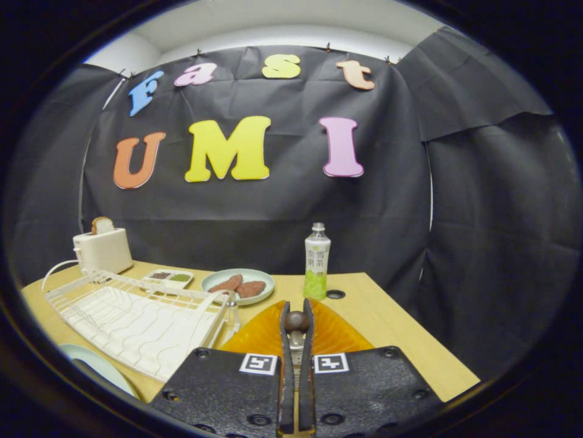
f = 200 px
### Say whether the green drink bottle @ <317, 261> is located less than 73 centimeters from the camera that shot this.
yes

### distance from camera to the small two-part sauce dish @ <169, 277> (centimeters)? Leave out the unit.
52.0

### distance camera pixel <191, 233>
Give it in centimeters. Leave out the unit.
73.3

### How far does the camera sit from pixel <373, 286> (centimeters)? Leave out the unit.
50.9

### Tell me the distance from the viewpoint to pixel <310, 222>. Give it in centimeters. Leave out the unit.
75.2

### Which is closer to where the photo was taken from, pixel <374, 292> or pixel <162, 137>?
pixel <374, 292>

### Guess how far pixel <285, 248> is from the lens. Give it in centimeters. Leave out the unit.
75.3

